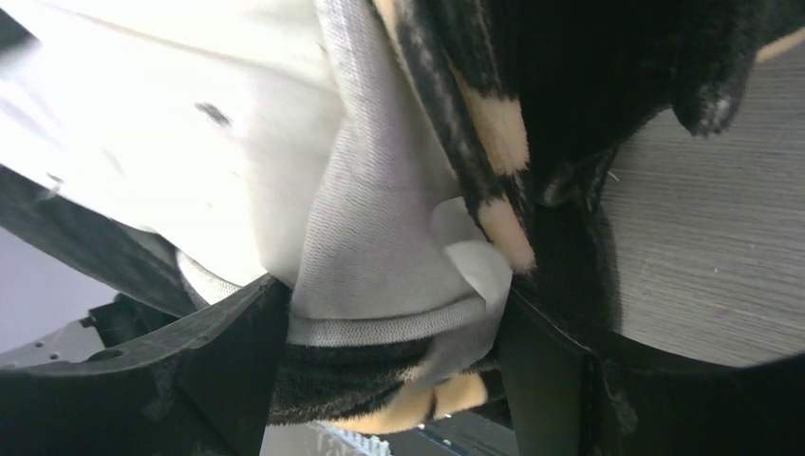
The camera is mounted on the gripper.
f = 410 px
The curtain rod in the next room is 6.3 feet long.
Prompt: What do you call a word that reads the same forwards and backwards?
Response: A palindrome

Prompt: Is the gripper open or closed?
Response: Partly open, with fabric between its fingers

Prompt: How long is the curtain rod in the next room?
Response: 6.3 feet

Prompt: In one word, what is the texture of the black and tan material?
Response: Fuzzy

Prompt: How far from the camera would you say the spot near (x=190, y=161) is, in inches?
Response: 4.9 inches.

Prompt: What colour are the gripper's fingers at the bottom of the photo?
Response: The gripper's fingers are black.

